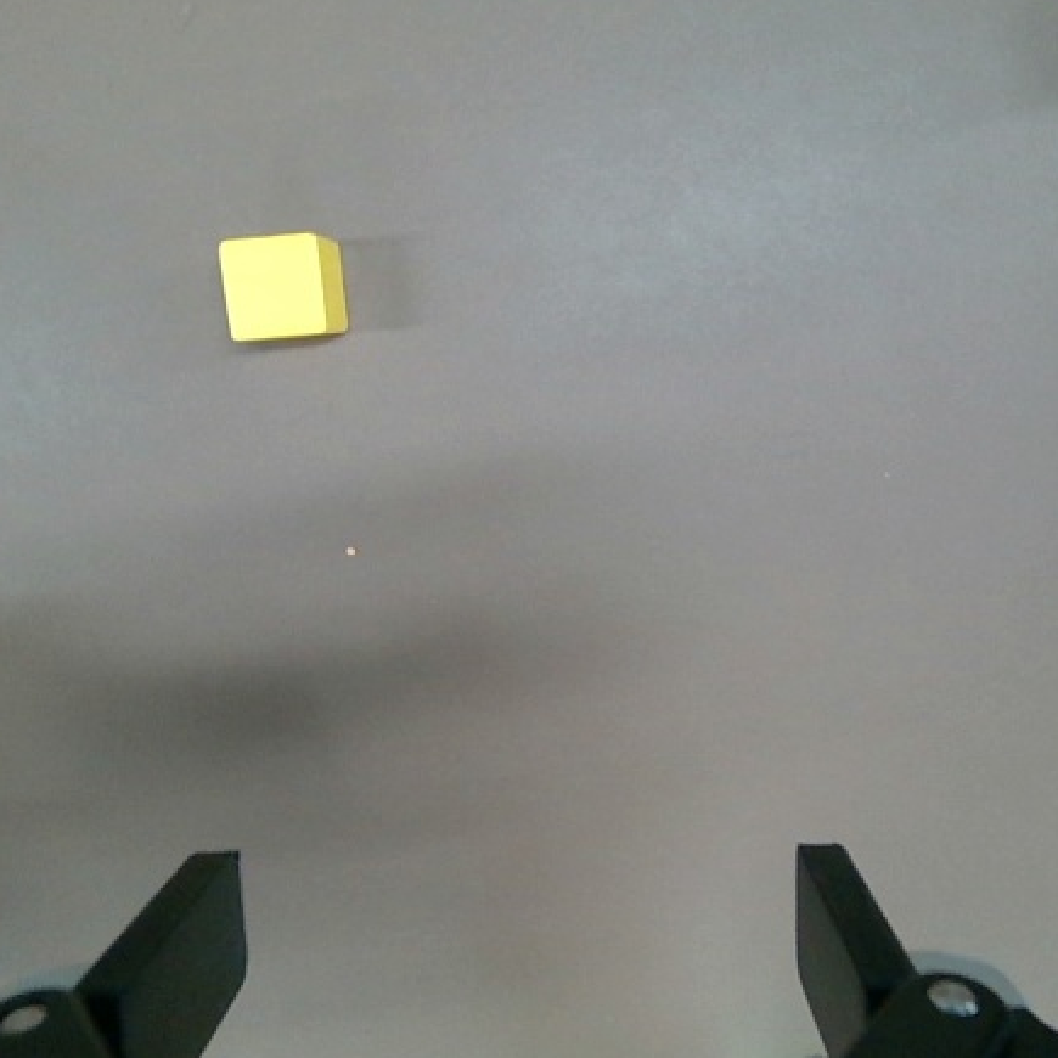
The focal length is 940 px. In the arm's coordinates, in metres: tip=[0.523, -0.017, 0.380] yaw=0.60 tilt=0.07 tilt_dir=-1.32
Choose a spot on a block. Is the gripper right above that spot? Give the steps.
Block: at (283, 288)
Where the gripper would land: (574, 500)
Gap right in the image: about -0.143 m
Gap up in the image: about 0.119 m
Image right, in the arm's axes = (cos(yaw), sin(yaw)) = (cos(0.60), sin(0.60)) = (0.825, 0.565)
Image up, in the arm's axes = (-sin(yaw), cos(yaw)) = (-0.565, 0.825)
Move = gap right * image right + gap up * image up = -0.143 * (0.825, 0.565) + 0.119 * (-0.565, 0.825) = (-0.185, 0.017) m
Target = tip + move = (0.523, -0.017) + (-0.185, 0.017) = (0.338, 0.000) m
Length of the move = sqrt((-0.185)^2 + 0.017^2) = 0.186 m
Lined up (within 0.02 m)? 0.186 >= 0.02, so no
